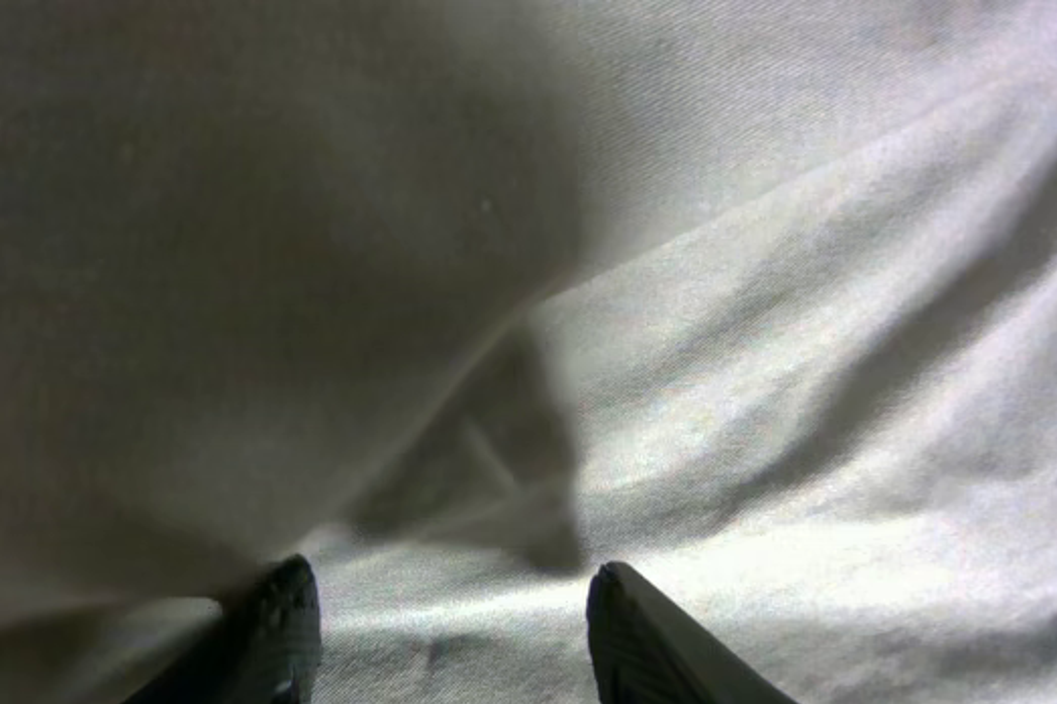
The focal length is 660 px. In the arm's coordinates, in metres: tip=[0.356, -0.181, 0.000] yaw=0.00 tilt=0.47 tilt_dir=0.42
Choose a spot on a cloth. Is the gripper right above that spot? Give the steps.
Cloth: pixel (536, 290)
Spot straight below the gripper: (416, 557)
Offset right in the picture ≈ 0.018 m
Offset up in the picture ≈ 0.042 m
Picture right, in the arm's axes = (cos(yaw), sin(yaw)) = (cos(0.00), sin(0.00)) = (1.000, 0.000)
Picture up, in the arm's axes = (-sin(yaw), cos(yaw)) = (0.000, 1.000)
Move = offset right × picture right + offset up × picture up = 0.018 × (1.000, 0.000) + 0.042 × (0.000, 1.000) = (0.018, 0.042) m
Target = tip + move = (0.356, -0.181) + (0.018, 0.042) = (0.374, -0.139) m
Distance to move = √(0.018² + 0.042²) = 0.046 m
Lined up (within 0.02 m)? 0.046 ≥ 0.02, so no
